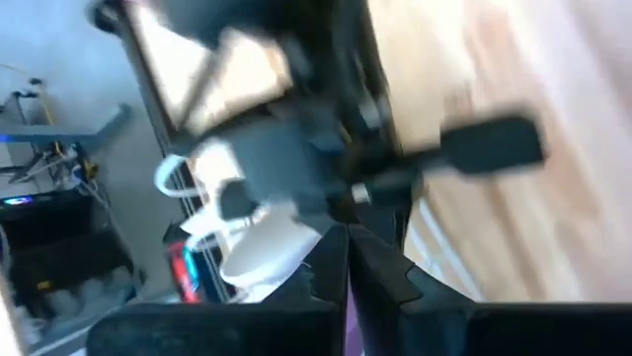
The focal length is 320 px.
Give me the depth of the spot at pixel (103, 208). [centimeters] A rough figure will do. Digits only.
221

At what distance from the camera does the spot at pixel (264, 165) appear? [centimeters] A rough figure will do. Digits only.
13

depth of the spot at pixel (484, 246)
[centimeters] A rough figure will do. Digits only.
34

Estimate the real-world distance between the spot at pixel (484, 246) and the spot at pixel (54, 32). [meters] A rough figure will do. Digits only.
3.05

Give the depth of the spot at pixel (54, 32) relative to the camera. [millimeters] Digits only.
2272

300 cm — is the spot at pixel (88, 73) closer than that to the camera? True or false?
True.

